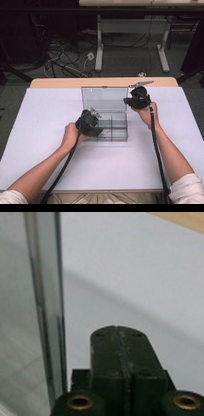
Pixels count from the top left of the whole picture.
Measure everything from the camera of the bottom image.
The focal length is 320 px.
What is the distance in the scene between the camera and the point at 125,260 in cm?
23.3

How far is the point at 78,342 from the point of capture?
0.635 ft

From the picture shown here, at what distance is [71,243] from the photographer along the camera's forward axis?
9.71 inches

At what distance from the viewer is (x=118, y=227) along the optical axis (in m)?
0.255

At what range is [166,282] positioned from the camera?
219 millimetres

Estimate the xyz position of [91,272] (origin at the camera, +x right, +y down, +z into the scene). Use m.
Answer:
(-0.008, -0.030, 0.228)

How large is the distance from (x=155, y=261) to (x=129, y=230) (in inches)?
1.55

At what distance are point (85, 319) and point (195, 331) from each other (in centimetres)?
6.9

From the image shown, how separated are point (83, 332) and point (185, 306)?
6.8 centimetres

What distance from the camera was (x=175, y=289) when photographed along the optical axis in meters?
0.215

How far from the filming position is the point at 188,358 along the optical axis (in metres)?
0.184

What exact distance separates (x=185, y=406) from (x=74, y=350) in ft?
0.423

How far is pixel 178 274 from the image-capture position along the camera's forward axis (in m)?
0.222

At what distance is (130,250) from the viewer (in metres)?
0.239

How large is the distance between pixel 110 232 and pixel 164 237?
4.1 cm

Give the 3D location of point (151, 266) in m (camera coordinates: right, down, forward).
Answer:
(0.035, -0.034, 0.228)

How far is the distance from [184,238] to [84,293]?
8.9 cm

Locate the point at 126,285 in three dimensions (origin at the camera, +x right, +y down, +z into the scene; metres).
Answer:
(0.017, -0.020, 0.219)
